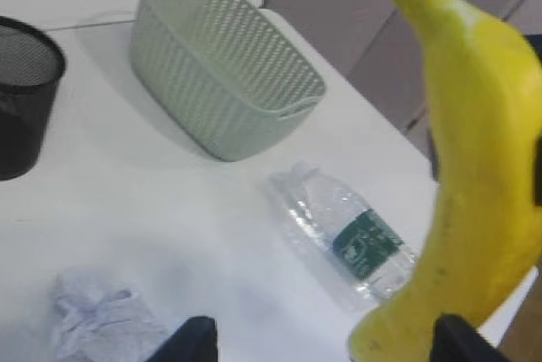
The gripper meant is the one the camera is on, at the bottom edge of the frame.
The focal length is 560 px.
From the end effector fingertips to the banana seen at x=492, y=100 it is 3.6 inches.
